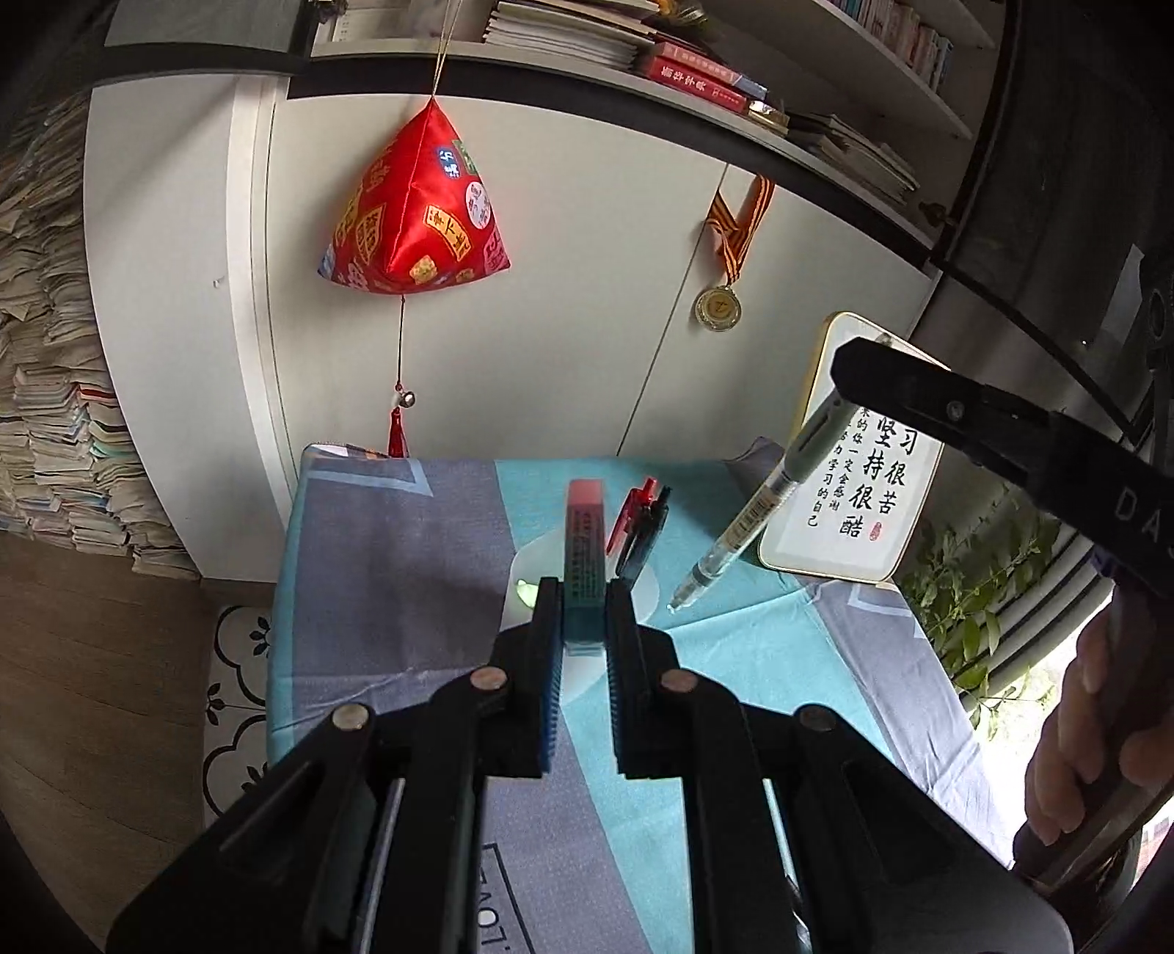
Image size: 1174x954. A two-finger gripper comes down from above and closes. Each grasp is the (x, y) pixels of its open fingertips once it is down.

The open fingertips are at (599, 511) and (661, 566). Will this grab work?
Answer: No

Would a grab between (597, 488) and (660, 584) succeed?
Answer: No

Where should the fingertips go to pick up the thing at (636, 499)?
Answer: [[585, 536], [669, 538]]

